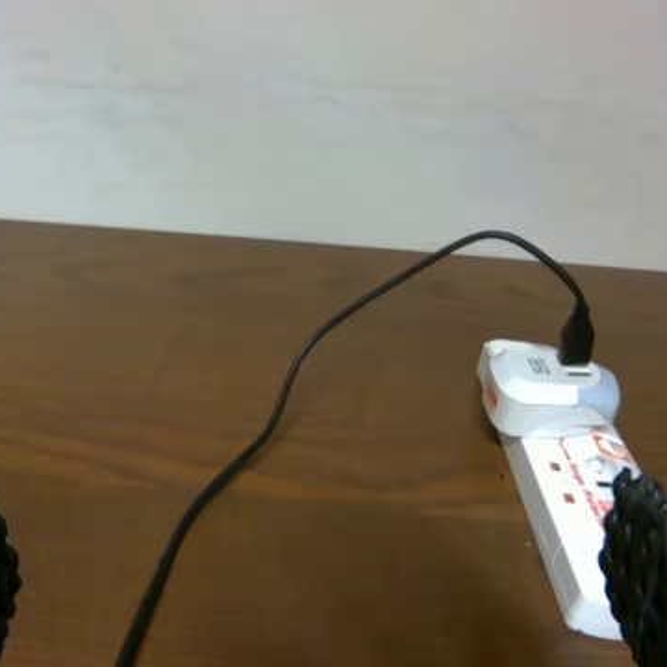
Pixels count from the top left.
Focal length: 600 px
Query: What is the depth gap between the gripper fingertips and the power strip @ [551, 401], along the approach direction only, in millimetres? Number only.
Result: 208
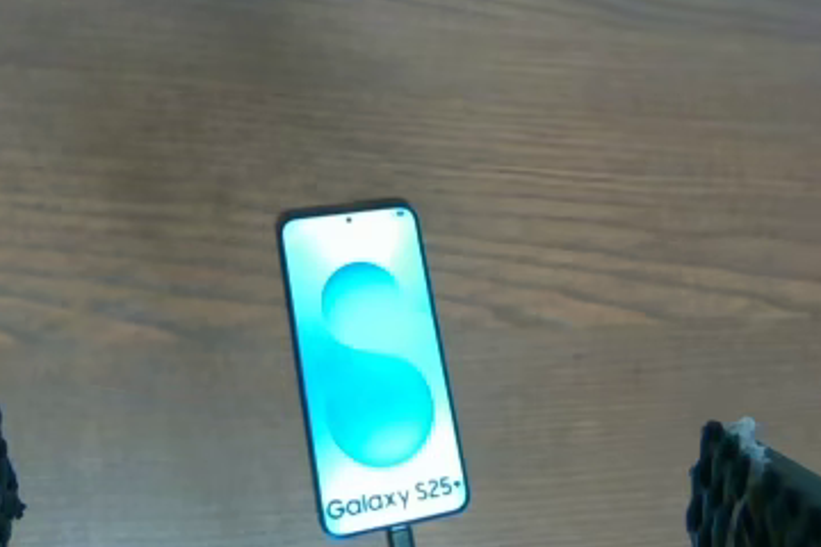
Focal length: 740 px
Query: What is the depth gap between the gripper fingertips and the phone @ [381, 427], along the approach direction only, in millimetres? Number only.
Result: 208
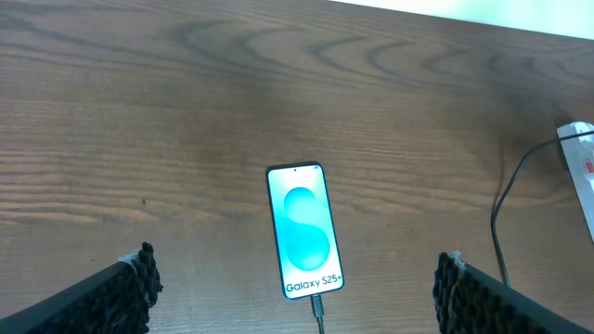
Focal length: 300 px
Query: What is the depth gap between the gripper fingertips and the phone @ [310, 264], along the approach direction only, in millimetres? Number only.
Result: 201
